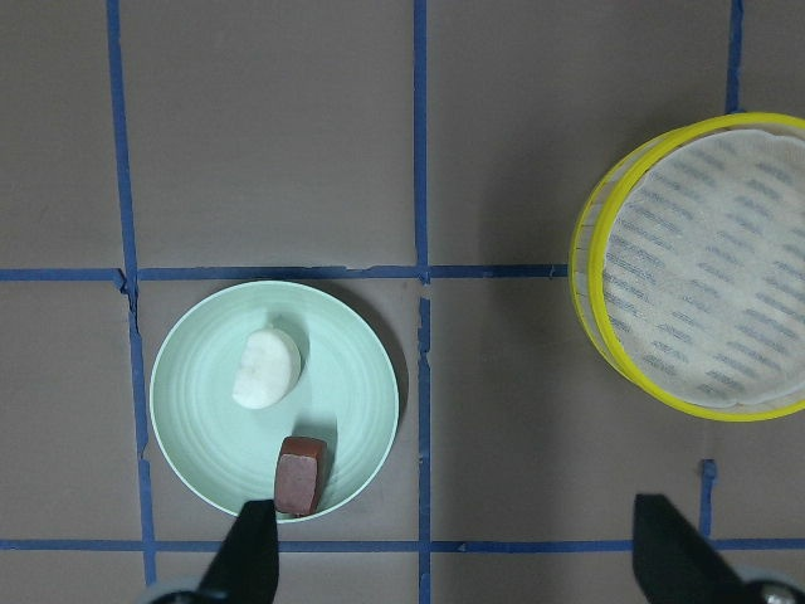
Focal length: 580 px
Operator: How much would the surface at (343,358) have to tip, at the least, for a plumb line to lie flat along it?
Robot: 85 degrees.
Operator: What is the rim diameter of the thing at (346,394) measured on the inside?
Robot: 18.9 centimetres.
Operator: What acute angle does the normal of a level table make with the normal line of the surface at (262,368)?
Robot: 11 degrees.
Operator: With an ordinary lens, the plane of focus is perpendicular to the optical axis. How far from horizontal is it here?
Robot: 7 degrees.
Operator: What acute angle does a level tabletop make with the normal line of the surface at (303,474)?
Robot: 87 degrees.
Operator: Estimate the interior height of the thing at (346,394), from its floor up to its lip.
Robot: 2.3 centimetres.
